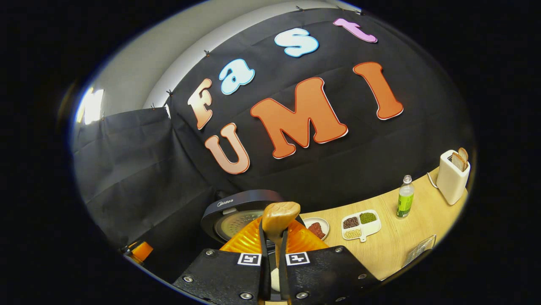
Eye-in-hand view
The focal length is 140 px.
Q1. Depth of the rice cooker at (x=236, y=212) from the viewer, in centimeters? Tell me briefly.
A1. The camera sees the rice cooker at (x=236, y=212) at a depth of 20.7 centimeters.

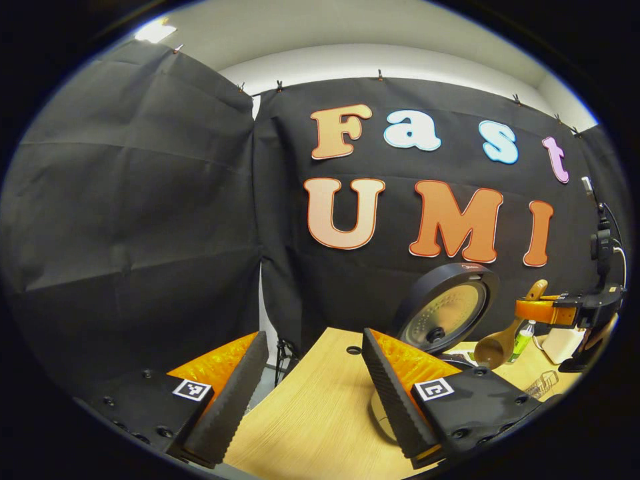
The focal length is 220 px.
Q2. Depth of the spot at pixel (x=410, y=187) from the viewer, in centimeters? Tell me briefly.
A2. The camera sees the spot at pixel (x=410, y=187) at a depth of 70.2 centimeters.

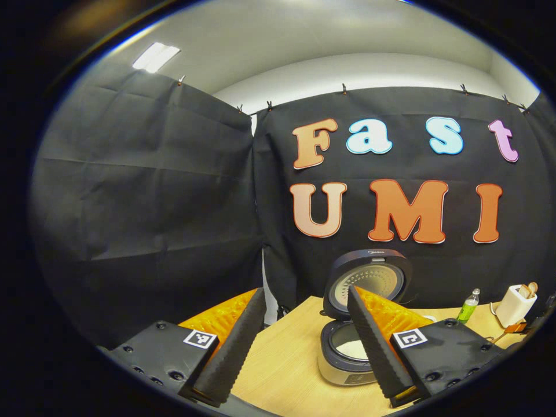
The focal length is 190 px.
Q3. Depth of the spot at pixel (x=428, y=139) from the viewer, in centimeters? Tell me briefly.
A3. The camera sees the spot at pixel (x=428, y=139) at a depth of 56.5 centimeters.

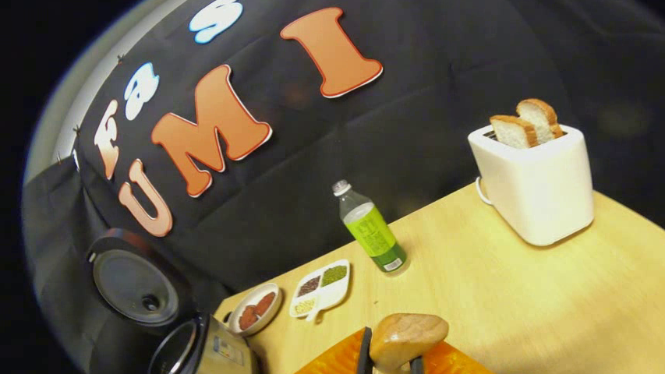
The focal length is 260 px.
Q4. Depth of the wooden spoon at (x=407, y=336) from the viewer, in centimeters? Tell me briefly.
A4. The camera sees the wooden spoon at (x=407, y=336) at a depth of 8.9 centimeters.

